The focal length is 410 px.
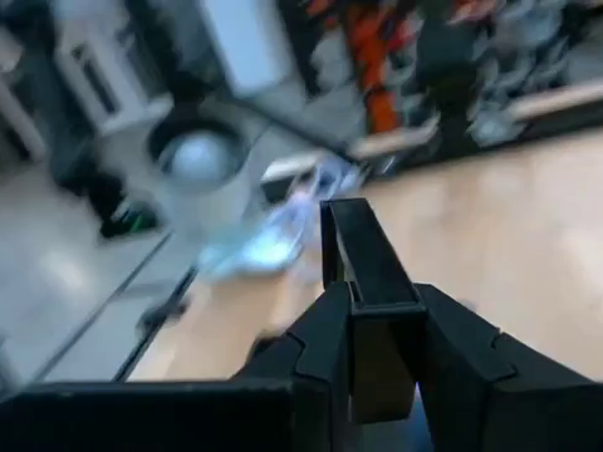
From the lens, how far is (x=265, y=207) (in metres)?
0.63

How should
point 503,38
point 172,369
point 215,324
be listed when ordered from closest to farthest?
point 172,369 → point 215,324 → point 503,38

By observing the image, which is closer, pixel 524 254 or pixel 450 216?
pixel 524 254

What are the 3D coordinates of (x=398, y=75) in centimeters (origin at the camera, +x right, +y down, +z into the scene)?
(56.5, -87.0, 230.6)

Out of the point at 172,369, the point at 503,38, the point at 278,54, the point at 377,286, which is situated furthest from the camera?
the point at 278,54

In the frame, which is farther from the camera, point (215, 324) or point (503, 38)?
point (503, 38)

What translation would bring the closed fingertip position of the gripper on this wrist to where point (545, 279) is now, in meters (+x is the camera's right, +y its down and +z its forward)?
(0.177, 0.024, 0.204)

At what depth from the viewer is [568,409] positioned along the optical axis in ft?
0.13

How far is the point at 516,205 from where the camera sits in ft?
1.35

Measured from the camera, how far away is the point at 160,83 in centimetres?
56.3

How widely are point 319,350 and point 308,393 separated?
2.6 cm

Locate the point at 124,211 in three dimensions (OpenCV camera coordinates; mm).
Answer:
(-306, -26, 738)

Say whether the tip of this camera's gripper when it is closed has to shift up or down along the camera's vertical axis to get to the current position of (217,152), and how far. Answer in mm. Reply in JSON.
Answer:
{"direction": "up", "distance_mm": 101}

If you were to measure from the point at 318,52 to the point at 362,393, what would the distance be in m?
2.79

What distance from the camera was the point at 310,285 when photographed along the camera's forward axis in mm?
421

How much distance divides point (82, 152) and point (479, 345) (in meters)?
0.73

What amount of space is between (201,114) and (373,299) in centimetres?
42.2

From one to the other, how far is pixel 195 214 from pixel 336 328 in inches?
15.98

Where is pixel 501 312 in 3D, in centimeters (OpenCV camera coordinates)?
(15.5, 6.6, 30.0)

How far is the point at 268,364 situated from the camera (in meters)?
0.06

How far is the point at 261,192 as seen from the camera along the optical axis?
660mm

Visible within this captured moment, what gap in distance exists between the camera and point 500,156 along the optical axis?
51.8 centimetres

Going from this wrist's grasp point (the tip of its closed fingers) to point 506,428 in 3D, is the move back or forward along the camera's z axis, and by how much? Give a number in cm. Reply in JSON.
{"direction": "back", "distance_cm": 5.7}

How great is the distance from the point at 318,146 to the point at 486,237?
0.28 metres

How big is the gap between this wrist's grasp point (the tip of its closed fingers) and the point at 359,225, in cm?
3.3

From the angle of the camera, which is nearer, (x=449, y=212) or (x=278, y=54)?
(x=449, y=212)

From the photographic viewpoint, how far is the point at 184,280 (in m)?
0.53
